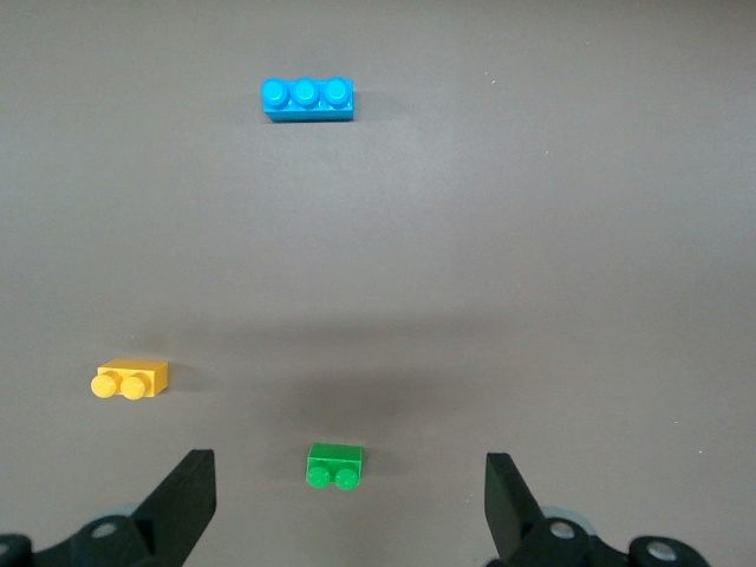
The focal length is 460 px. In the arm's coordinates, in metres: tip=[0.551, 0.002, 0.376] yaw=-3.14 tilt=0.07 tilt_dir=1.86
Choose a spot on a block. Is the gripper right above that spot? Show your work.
Block: pixel (305, 99)
Spot straight below the gripper: (366, 290)
Error right in the picture ≈ -0.058 m
Error up in the picture ≈ 0.204 m
Picture right, in the arm's axes = (cos(yaw), sin(yaw)) = (cos(-3.14), sin(-3.14)) = (-1.000, -0.002)
Picture up, in the arm's axes = (-sin(yaw), cos(yaw)) = (0.002, -1.000)
Move = error right × picture right + error up × picture up = -0.058 × (-1.000, -0.002) + 0.204 × (0.002, -1.000) = (0.058, -0.204) m
Goal = tip + move = (0.551, 0.002) + (0.058, -0.204) = (0.609, -0.202) m
Length of the move = √(0.058² + (-0.204)²) = 0.212 m
Lined up (within 0.02 m)? 0.212 ≥ 0.02, so no
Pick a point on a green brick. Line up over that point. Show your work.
Green brick: pixel (332, 463)
Spot straight below the gripper: (366, 290)
Error right in the picture ≈ -0.043 m
Error up in the picture ≈ -0.196 m
Picture right, in the arm's axes = (cos(yaw), sin(yaw)) = (cos(-3.14), sin(-3.14)) = (-1.000, -0.002)
Picture up, in the arm's axes = (-sin(yaw), cos(yaw)) = (0.002, -1.000)
Move = error right × picture right + error up × picture up = -0.043 × (-1.000, -0.002) + (-0.196) × (0.002, -1.000) = (0.043, 0.196) m
Goal = tip + move = (0.551, 0.002) + (0.043, 0.196) = (0.594, 0.198) m
Length of the move = √(0.043² + 0.196²) = 0.201 m
Lined up already (within 0.02 m)? 0.201 ≥ 0.02, so no
